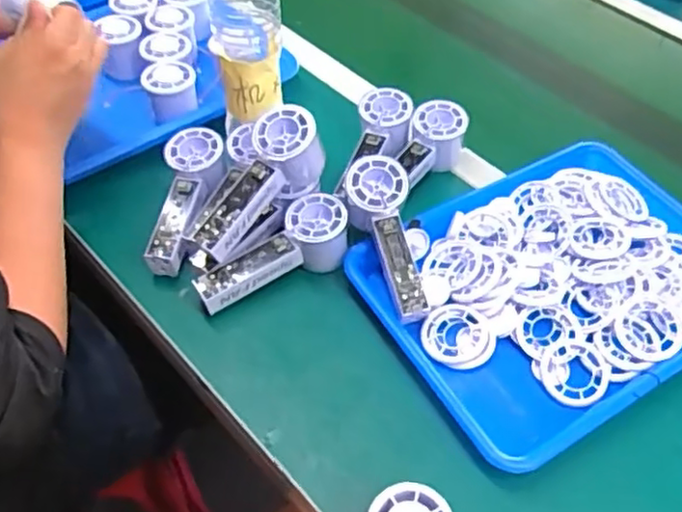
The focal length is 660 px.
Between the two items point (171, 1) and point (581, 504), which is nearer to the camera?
point (581, 504)

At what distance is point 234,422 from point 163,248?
175 mm

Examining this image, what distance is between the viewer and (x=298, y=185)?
24.60 inches

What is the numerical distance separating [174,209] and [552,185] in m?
0.379

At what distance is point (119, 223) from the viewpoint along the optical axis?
2.220 ft

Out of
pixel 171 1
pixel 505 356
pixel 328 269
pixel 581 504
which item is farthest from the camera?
pixel 171 1

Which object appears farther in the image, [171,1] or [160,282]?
[171,1]

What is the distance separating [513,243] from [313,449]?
0.903ft

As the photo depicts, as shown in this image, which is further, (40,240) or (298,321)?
(298,321)

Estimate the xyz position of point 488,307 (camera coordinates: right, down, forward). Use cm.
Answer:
(13.2, 4.6, 58.8)

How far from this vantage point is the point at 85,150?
2.347 feet

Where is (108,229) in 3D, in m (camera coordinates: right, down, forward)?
(-0.232, -0.026, 0.674)

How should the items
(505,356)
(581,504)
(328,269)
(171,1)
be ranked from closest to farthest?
(581,504), (505,356), (328,269), (171,1)

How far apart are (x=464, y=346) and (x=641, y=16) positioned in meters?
0.683

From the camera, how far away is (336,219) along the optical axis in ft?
1.989

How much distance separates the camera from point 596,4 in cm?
102.8

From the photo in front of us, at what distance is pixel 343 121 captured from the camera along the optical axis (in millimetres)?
796

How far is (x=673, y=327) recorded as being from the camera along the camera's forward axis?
0.580 m

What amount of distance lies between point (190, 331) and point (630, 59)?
0.922 m

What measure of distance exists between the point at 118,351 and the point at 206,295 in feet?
0.565

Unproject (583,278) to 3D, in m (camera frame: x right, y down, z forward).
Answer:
(0.226, 0.021, 0.611)

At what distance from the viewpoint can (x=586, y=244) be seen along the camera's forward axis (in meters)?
0.634

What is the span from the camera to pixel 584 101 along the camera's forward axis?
84.1 centimetres
